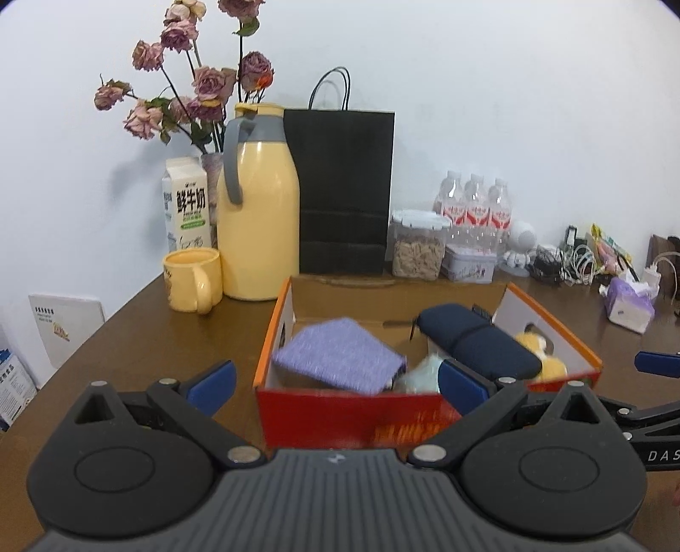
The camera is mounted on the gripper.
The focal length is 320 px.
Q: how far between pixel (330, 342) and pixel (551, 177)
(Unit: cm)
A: About 77.3 centimeters apart.
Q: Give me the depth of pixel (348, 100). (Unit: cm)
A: That's 61.6 centimeters.
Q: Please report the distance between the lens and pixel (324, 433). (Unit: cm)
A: Depth: 22.6 centimeters.
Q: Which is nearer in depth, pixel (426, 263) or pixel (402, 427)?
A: Pixel (402, 427) is closest.
